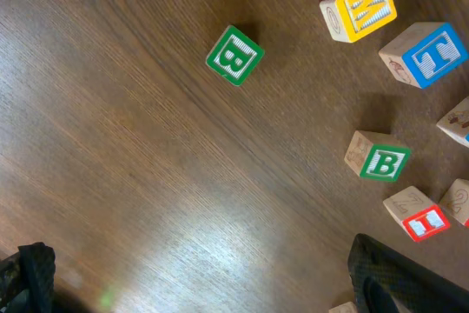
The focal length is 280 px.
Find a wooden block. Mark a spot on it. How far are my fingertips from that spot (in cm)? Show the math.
Where the fingertips would meet: pixel (190, 257), depth ≈ 9.5 cm
Wooden block: pixel (425, 52), depth ≈ 18.1 cm
Ahead = object depth - fingertip depth = 18.1 - 9.5 = 8.6 cm
Right of the fingertips ≈ 15.2 cm
Down from the fingertips ≈ -10.2 cm
Total distance = √(ahead² + right² + down²) = √(8.6² + 15.2² + (-10.2)²) = 20.2 cm
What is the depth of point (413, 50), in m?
0.181
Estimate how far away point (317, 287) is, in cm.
32.3
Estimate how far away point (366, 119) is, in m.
0.234
